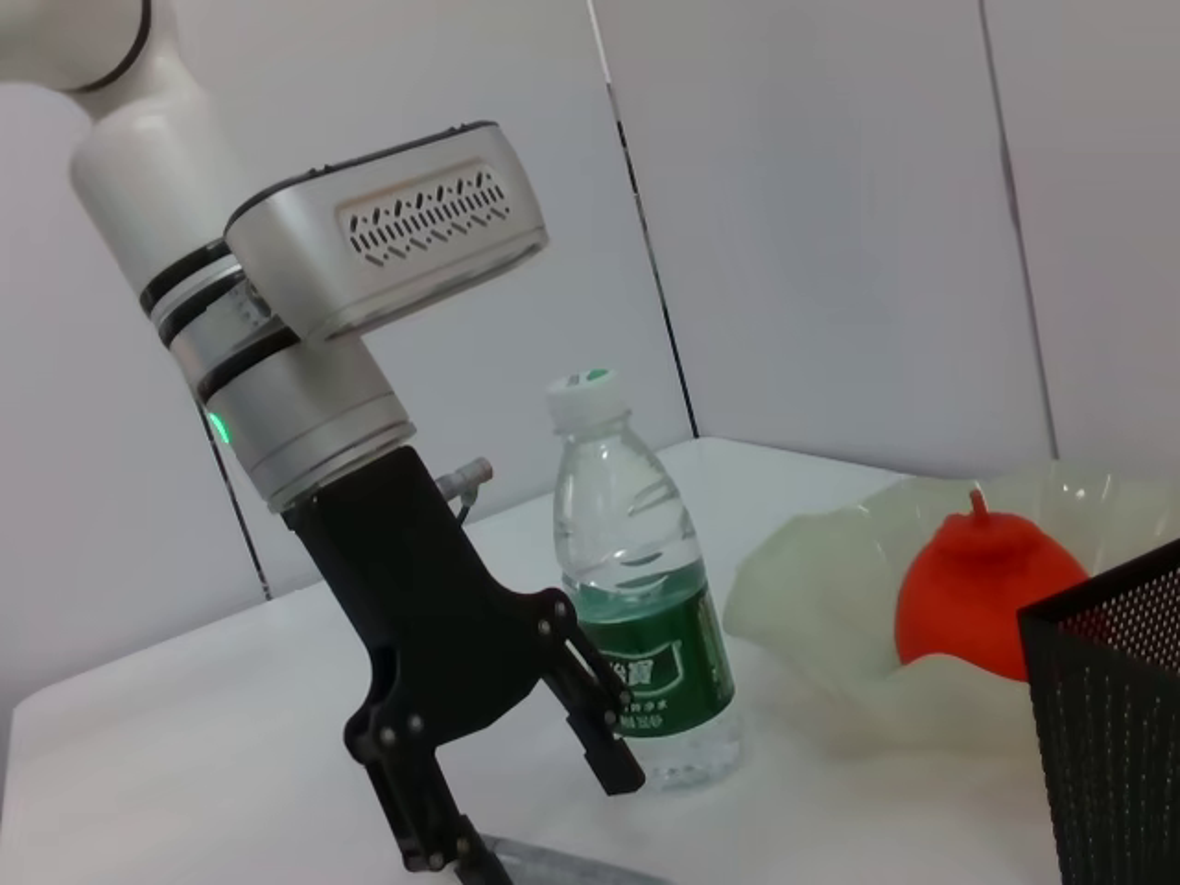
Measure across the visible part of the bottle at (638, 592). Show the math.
True size ~ 17.9 cm
Edges: (584, 373), (686, 786)
Size in the image = sqrt((686 - 584)**2 + (786 - 373)**2) = 425 px
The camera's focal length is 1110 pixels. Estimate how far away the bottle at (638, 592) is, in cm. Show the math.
Depth = focal length * true size / size in the image = 1110 * 17.9 / 425 = 46.8 cm
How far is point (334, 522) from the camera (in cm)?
33.7
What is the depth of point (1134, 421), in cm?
61.8
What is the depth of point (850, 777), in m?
0.451
